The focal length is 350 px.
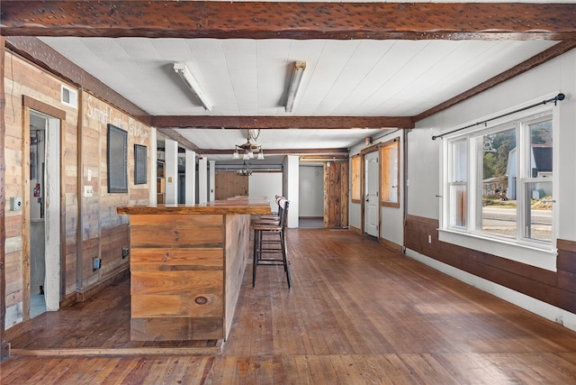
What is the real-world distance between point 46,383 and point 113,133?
2.87 metres

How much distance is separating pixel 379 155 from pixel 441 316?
4703 mm

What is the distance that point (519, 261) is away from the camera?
338 cm

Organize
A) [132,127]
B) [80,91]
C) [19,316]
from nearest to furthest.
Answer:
[19,316] < [80,91] < [132,127]

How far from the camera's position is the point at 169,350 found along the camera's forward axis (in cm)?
246

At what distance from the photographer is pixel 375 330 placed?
285 cm

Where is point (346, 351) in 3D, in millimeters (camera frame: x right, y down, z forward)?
(417, 1120, 2490)

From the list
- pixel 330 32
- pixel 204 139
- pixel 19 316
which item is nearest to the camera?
pixel 330 32

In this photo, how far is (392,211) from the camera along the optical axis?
22.2 ft

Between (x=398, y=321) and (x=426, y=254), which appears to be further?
(x=426, y=254)

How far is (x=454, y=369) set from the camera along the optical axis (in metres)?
2.24

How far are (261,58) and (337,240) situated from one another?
5.45 m

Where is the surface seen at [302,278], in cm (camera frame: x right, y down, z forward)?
(19, 109, 450)

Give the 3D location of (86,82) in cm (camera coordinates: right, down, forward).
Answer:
(-203, -111, 355)

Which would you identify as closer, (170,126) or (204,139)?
(170,126)

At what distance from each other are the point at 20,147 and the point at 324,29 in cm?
247

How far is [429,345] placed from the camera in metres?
2.57

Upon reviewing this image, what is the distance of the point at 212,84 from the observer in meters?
3.97

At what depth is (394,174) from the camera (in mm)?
7000

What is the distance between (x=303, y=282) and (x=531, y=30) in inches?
128

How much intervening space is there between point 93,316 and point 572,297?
159 inches

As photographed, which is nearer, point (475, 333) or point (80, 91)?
point (475, 333)

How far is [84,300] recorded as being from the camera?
11.6 ft
